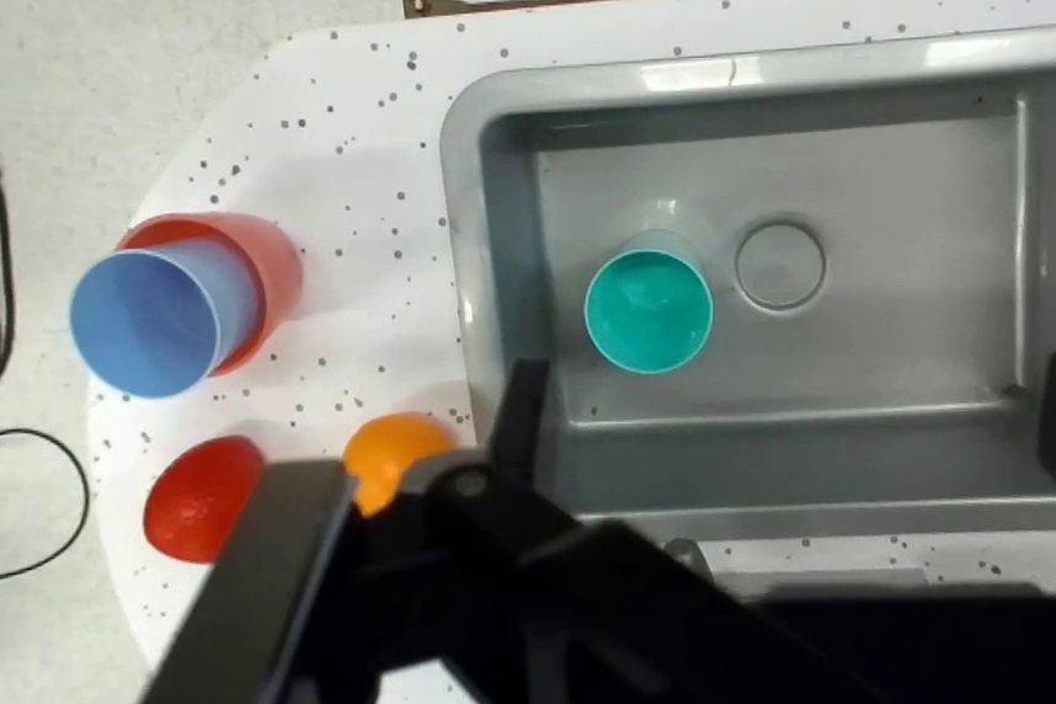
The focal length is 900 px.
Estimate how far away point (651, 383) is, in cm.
40.7
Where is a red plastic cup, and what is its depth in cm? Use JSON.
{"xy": [277, 267], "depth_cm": 32.2}
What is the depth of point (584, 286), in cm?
40.3
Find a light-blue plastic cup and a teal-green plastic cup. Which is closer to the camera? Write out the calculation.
Light-blue plastic cup: at (152, 323), depth ≈ 29.4 cm
Teal-green plastic cup: at (649, 315), depth ≈ 34.7 cm
Comparison: 29.4 < 34.7
Closer to the camera: light-blue plastic cup
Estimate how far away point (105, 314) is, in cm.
28.8
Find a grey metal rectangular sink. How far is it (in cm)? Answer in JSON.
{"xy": [921, 238], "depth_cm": 38.9}
